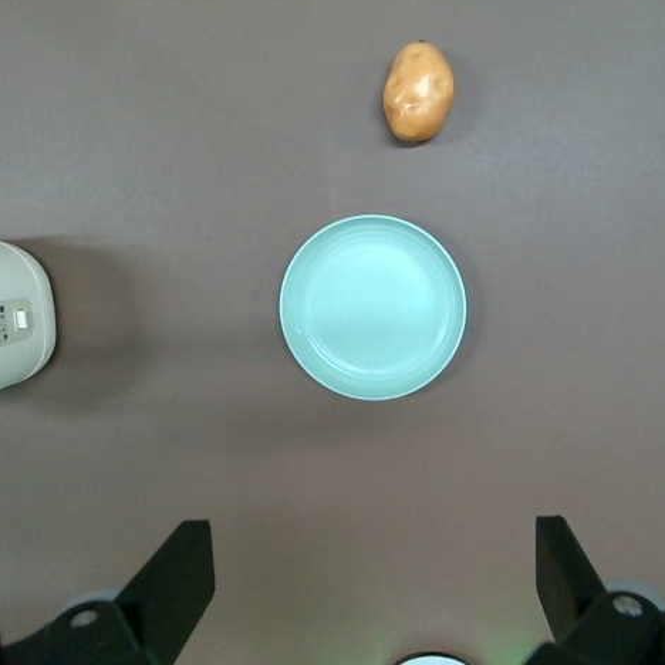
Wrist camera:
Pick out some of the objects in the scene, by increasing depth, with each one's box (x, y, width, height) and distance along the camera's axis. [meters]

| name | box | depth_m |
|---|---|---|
| brown potato | [382, 41, 73, 101] | 0.513 |
| light blue plate | [280, 215, 186, 186] | 0.592 |

